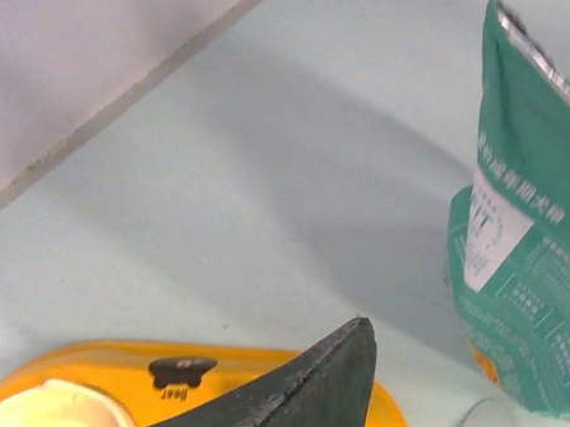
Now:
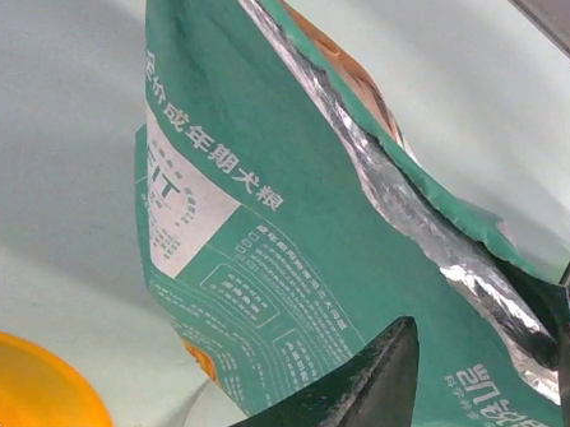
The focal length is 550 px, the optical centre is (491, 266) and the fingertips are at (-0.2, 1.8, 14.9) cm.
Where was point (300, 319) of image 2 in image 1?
[569, 312]
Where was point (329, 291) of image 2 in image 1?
out of view
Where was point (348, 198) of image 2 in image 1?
out of view
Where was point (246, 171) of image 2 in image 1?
[541, 197]
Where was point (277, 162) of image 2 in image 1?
[562, 186]
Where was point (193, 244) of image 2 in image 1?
[496, 260]
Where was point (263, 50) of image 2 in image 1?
[562, 113]
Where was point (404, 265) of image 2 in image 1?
out of view
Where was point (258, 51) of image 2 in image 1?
[556, 116]
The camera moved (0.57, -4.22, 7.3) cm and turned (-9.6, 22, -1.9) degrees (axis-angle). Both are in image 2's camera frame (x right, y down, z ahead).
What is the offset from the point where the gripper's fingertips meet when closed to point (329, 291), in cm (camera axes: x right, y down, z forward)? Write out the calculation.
Match in image 1: out of view, so can't triangulate
Depth by eye: about 19.1 cm
Right of the camera = (x - centre x) * depth / focal length = (329 - 491) * 19.1 / 550 = -5.6 cm
Down from the camera = (y - centre y) * depth / focal length = (291 - 266) * 19.1 / 550 = 0.9 cm
From the fingertips = (right, down, depth) - fingertips = (-5.6, 0.9, 19.1) - (-0.2, 1.8, 14.9) = (-5.4, -0.9, 4.2) cm
If I closed now, would that point be between the fingertips? no
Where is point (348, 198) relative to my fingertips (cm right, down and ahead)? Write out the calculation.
Match in image 1: out of view, so can't triangulate
Depth by eye: about 15.5 cm
Right of the camera = (x - centre x) * depth / focal length = (348 - 491) * 15.5 / 550 = -4.0 cm
Down from the camera = (y - centre y) * depth / focal length = (198 - 266) * 15.5 / 550 = -1.9 cm
From the fingertips = (right, down, depth) - fingertips = (-4.0, -1.9, 15.5) - (-0.2, 1.8, 14.9) = (-3.8, -3.7, 0.6) cm
If I closed now, would that point be between the fingertips? no
